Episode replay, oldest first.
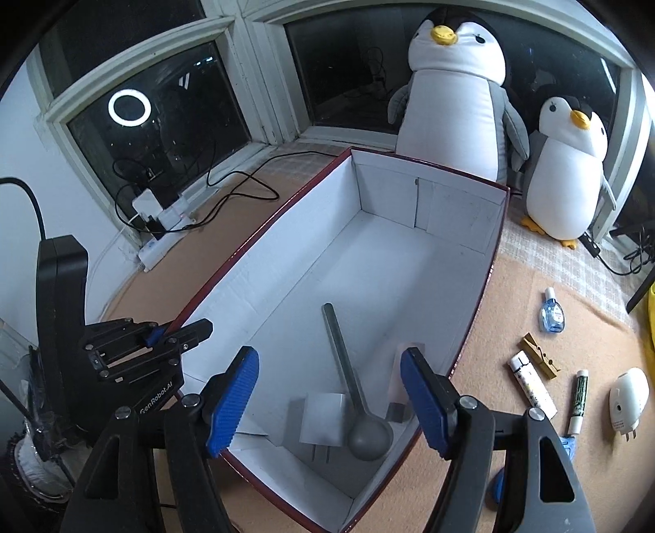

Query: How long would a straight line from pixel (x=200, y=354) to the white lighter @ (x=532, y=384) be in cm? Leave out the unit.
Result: 32.0
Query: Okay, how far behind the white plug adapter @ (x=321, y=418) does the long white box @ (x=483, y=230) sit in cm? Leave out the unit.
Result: 5.9
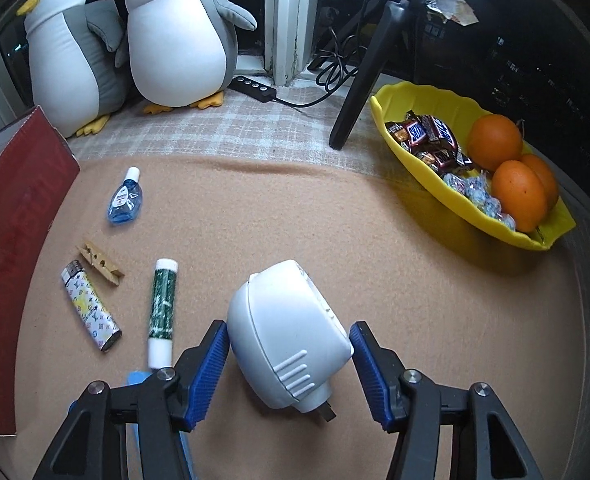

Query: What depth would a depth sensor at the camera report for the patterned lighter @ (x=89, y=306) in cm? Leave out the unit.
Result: 13.2
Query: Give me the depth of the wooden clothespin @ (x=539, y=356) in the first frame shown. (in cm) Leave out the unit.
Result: 18.1
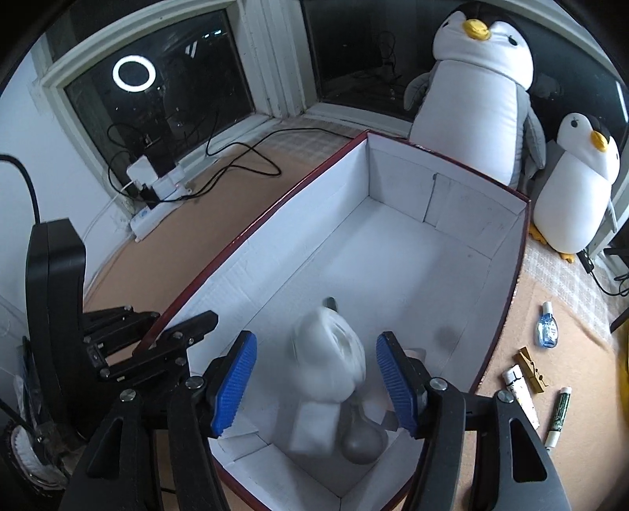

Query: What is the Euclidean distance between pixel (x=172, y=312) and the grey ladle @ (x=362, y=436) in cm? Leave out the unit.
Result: 18.5
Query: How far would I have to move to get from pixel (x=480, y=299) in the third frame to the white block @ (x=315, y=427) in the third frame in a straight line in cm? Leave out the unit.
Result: 20.1
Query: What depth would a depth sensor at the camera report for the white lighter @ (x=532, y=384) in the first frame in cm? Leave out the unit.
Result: 16.9
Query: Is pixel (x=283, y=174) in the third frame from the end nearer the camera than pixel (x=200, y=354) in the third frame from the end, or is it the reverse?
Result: pixel (x=200, y=354) in the third frame from the end
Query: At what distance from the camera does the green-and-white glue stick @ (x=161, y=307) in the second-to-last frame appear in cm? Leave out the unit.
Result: 13.5
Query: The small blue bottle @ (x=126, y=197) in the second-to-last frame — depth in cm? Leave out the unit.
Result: 16.8
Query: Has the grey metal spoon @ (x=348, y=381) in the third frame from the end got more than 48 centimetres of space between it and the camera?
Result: nope
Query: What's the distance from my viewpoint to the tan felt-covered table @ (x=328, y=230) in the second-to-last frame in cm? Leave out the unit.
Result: 18.4
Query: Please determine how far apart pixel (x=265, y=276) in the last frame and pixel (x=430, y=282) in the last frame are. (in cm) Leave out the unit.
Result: 17.0
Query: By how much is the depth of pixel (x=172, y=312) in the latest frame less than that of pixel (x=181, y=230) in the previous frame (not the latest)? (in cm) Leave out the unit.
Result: 2.3
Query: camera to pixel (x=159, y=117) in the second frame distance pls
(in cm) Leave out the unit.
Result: 24.7
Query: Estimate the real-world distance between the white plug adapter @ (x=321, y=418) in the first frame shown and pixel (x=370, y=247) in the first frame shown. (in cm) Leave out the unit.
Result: 20.7
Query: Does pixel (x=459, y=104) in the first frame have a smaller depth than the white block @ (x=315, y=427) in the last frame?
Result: nope
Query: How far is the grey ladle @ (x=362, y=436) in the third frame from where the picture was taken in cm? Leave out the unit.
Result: 17.4
